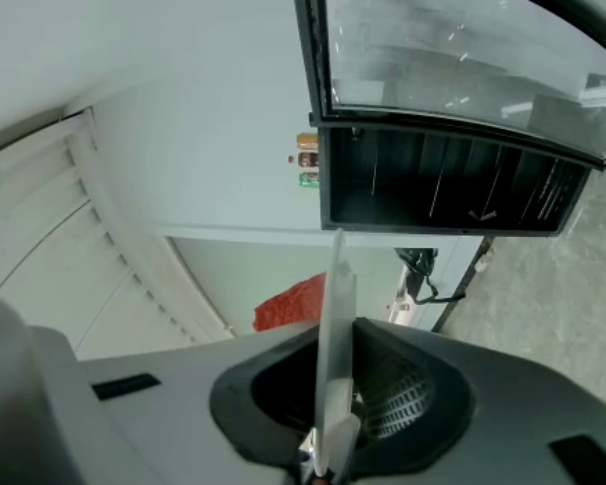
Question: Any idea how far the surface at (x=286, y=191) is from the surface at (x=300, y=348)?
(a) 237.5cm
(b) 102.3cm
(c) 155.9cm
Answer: b

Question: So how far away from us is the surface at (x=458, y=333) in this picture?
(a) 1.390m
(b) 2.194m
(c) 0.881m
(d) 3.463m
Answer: a

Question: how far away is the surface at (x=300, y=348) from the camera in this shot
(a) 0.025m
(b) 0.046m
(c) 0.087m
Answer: c

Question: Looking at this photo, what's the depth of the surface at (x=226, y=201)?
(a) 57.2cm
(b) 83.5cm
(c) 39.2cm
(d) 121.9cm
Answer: d

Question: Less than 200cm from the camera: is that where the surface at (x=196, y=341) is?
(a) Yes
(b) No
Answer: b

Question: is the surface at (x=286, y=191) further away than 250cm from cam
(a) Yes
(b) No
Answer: b

